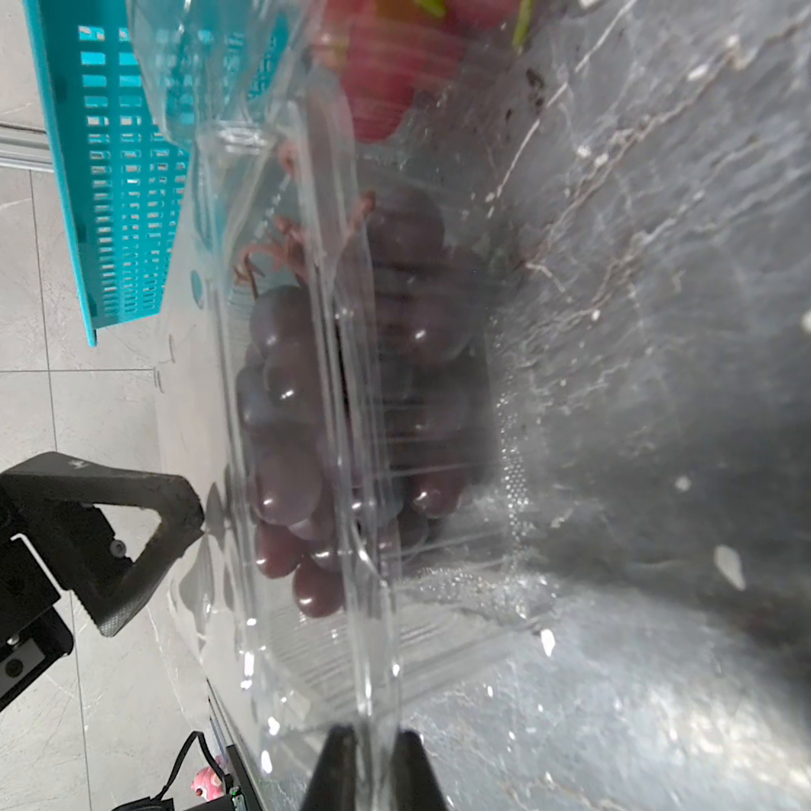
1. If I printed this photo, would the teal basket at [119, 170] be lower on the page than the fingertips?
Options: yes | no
no
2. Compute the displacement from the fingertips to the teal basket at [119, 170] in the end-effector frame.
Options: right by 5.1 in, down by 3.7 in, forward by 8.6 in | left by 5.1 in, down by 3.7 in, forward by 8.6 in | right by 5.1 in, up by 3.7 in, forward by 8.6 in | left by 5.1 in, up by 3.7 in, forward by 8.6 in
left by 5.1 in, up by 3.7 in, forward by 8.6 in
